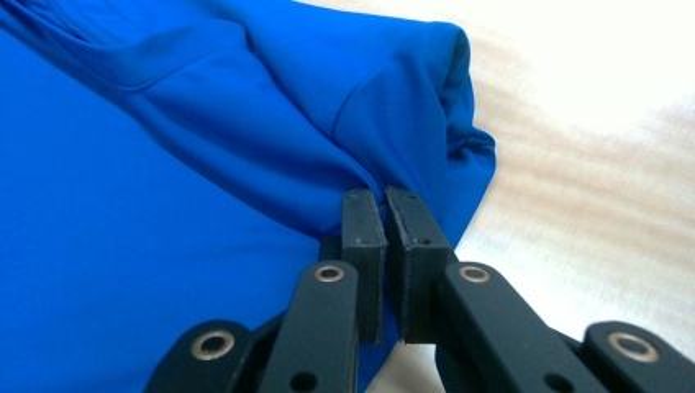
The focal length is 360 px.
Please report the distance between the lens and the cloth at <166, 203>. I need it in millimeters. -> roughly 107 mm
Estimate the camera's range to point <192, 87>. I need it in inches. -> roughly 5.3 in
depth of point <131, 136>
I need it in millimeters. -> roughly 131 mm
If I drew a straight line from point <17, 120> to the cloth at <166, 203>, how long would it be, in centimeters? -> roughly 9.1 cm
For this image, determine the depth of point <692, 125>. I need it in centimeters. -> roughly 12.8 cm
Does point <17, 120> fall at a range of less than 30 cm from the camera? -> yes
